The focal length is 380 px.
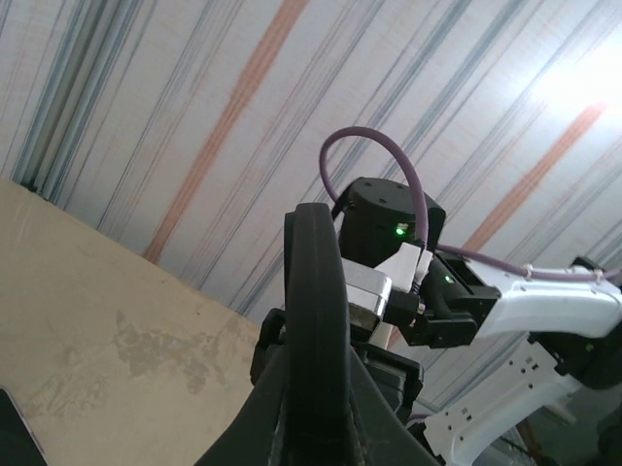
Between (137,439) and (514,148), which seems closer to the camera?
(137,439)

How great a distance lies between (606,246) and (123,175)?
0.958 metres

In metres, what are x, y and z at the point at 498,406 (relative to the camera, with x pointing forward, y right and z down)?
(0.460, 0.234, 0.216)

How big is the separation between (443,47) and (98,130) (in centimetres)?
63.3

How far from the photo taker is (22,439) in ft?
1.196

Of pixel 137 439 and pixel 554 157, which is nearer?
pixel 137 439

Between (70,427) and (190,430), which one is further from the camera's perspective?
(190,430)

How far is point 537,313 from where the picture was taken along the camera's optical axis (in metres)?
0.346

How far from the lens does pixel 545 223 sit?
73.0cm

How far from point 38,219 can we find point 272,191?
401 mm

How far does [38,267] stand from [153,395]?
0.851 ft

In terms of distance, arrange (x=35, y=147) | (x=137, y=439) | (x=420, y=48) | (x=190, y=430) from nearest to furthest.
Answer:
1. (x=137, y=439)
2. (x=190, y=430)
3. (x=420, y=48)
4. (x=35, y=147)

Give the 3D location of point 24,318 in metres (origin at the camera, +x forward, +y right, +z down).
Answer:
(0.476, -0.359, 0.112)

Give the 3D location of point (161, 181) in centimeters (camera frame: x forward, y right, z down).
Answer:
(72.8, -28.0, -9.5)

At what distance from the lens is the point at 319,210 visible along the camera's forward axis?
0.317 ft

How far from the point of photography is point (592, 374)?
15.96 inches

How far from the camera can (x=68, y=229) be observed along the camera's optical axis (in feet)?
2.144

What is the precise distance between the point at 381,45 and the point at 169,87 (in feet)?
1.233

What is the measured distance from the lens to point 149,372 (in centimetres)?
52.0

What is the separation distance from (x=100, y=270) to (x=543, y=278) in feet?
2.049

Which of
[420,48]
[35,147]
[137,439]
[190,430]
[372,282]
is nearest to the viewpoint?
[372,282]

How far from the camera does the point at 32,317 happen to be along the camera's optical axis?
1.587 ft

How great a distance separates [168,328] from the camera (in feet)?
1.989
